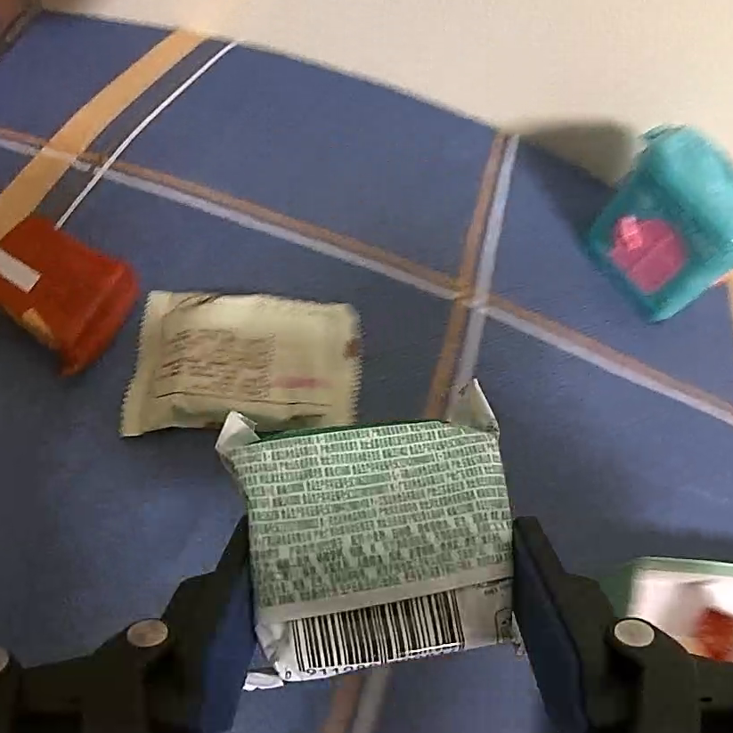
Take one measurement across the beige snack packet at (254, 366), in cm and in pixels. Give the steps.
Real span ≈ 8.8 cm
Opposite edges: (136, 363), (359, 369)
Span in the image = √((359 − 136)² + (369 − 363)²) = 223 px
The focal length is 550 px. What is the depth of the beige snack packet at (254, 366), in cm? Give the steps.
Depth = focal length × real span / span in the image = 550 × 8.8 / 223 = 21.7 cm
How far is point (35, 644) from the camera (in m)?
0.144
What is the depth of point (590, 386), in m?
0.255
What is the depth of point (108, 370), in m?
0.195
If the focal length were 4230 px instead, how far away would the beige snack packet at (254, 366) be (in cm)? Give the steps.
Depth = focal length × real span / span in the image = 4230 × 8.8 / 223 = 166.9 cm
